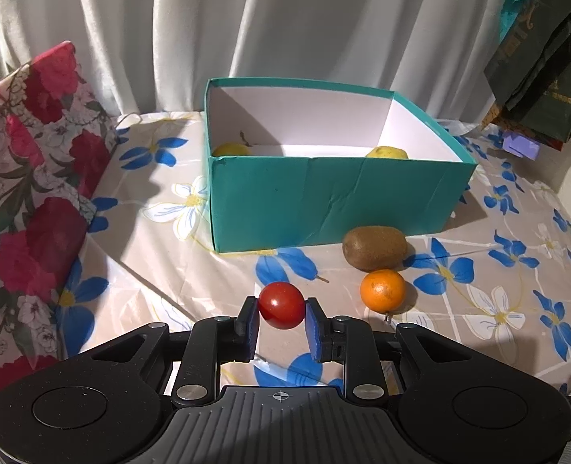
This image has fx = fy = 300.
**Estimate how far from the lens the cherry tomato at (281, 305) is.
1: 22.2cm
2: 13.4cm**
2

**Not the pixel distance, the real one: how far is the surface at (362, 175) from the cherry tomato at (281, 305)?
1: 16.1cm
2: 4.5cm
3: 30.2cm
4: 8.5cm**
1

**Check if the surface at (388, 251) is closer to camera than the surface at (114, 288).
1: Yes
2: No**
2

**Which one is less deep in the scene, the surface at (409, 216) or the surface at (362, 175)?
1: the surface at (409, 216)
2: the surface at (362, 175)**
2

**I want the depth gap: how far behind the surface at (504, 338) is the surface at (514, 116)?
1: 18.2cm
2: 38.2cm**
1

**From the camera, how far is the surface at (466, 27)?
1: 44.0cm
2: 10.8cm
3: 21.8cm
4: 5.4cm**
1

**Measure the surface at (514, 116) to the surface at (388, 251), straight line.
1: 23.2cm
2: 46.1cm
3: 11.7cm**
2

